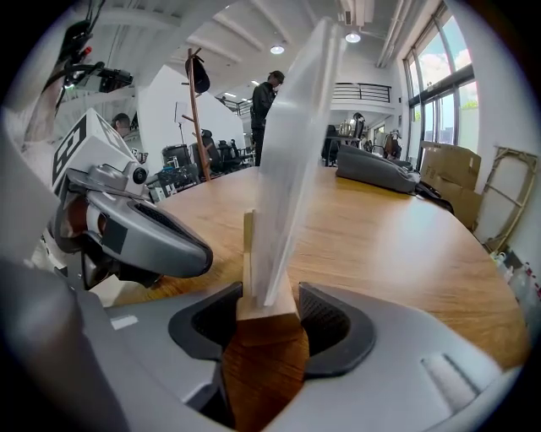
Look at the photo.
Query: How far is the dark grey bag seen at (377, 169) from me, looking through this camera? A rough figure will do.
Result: It's roughly 34 centimeters from the lens.
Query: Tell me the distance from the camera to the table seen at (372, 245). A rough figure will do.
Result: I'd say 15 centimeters.
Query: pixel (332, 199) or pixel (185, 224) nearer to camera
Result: It looks like pixel (185, 224) is nearer.
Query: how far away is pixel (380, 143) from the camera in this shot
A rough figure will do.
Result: That's 368 centimeters.
